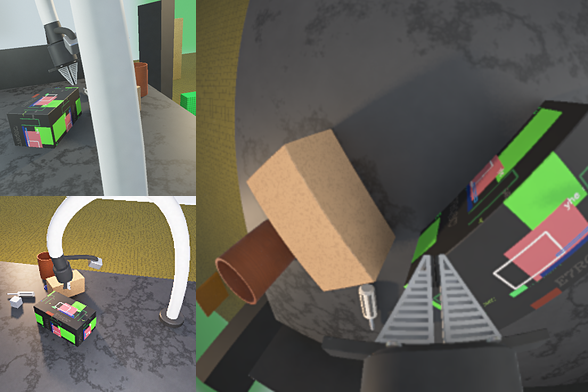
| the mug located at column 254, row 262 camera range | 10 in. |
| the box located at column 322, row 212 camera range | 7 in. |
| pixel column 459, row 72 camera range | 7 in. |
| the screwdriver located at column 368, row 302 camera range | 12 in. |
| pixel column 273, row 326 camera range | 51 in. |
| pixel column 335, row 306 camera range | 14 in. |
